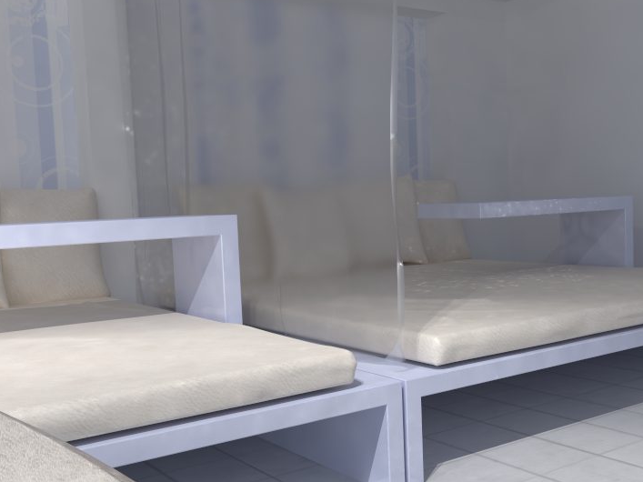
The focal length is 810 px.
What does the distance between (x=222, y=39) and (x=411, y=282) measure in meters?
1.37

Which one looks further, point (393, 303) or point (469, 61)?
point (469, 61)

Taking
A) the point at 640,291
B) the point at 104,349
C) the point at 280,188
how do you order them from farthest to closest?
1. the point at 640,291
2. the point at 280,188
3. the point at 104,349

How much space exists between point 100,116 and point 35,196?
0.48 metres

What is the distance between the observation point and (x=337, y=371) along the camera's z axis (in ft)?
6.68

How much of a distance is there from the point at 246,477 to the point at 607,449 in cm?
109

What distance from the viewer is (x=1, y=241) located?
2349 mm

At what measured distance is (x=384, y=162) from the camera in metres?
2.14

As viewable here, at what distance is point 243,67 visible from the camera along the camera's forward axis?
2799mm

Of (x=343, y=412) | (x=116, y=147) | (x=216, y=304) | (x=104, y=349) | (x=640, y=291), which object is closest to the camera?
(x=343, y=412)

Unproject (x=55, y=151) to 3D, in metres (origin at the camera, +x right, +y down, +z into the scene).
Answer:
(-1.24, -0.41, 3.83)

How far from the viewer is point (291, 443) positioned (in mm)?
2540

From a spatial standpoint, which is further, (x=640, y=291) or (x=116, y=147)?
(x=116, y=147)

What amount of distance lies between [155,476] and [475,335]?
3.35 ft

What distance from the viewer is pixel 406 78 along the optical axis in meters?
4.98

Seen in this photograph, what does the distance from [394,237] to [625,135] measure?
9.25ft

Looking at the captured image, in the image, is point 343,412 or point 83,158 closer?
point 343,412

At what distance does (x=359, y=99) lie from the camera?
222cm

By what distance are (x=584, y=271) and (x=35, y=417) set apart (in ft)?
9.30

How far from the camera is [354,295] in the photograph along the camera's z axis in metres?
2.34

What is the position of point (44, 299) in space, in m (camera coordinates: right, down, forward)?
(-1.17, 0.25, 3.46)

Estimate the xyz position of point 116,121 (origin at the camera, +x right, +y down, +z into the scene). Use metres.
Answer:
(-0.94, -0.55, 3.78)

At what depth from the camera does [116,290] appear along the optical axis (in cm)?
379
